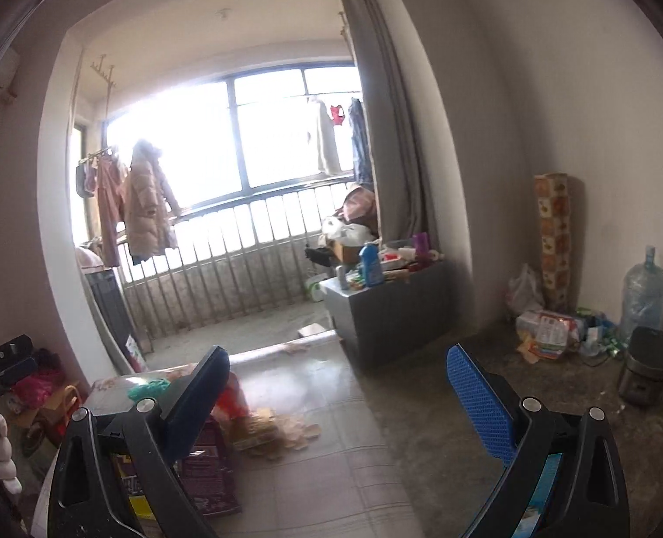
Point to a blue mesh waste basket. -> This photo doesn't show any blue mesh waste basket.
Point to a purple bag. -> x=210, y=468
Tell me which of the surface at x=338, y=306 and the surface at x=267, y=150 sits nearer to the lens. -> That's the surface at x=338, y=306.
